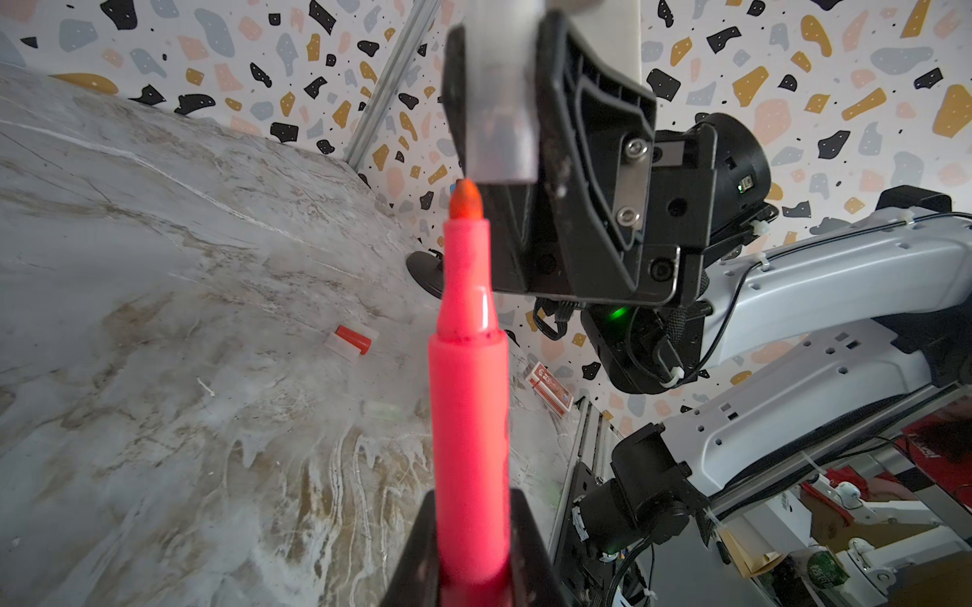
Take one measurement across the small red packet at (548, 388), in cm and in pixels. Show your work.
Physical size ≈ 9.1 cm
Endpoints: (530, 369), (569, 409)
Size in the image = √((569 − 530)² + (409 − 369)²) = 56 px
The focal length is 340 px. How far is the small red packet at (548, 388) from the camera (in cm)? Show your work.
Distance from the camera = focal length × physical size ÷ size in the image = 340 × 9.1 ÷ 56 = 55.2 cm
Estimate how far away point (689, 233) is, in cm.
12.4
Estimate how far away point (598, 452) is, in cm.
58.9
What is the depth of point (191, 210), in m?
0.37
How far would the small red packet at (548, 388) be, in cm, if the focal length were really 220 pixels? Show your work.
Distance from the camera = focal length × physical size ÷ size in the image = 220 × 9.1 ÷ 56 = 35.8 cm
